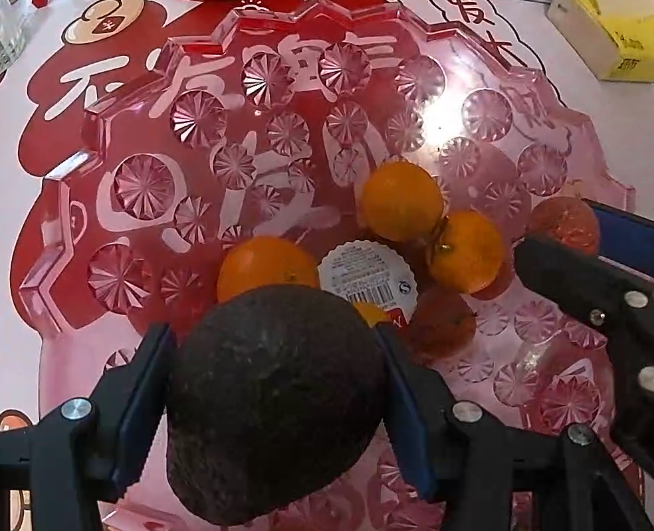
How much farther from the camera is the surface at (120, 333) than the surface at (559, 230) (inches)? Just about 0.8 in.
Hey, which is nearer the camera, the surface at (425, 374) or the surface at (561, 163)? The surface at (425, 374), it seems.
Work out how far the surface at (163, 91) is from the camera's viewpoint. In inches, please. 6.4 in or so.
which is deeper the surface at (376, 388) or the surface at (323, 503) The surface at (323, 503) sits farther back.
